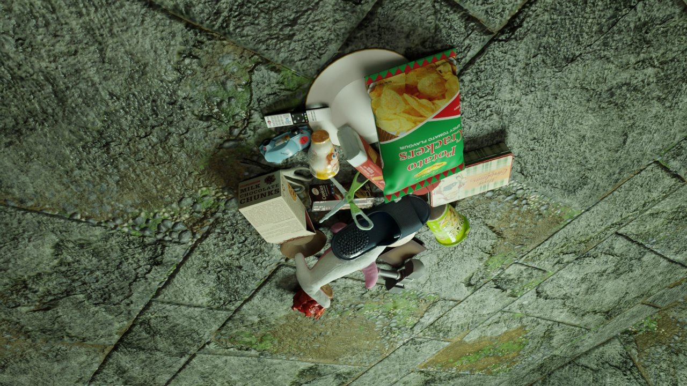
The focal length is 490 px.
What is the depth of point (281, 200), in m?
1.046
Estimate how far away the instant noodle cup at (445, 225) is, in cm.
124.6
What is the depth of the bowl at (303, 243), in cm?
121.0
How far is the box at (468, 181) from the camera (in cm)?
116.6
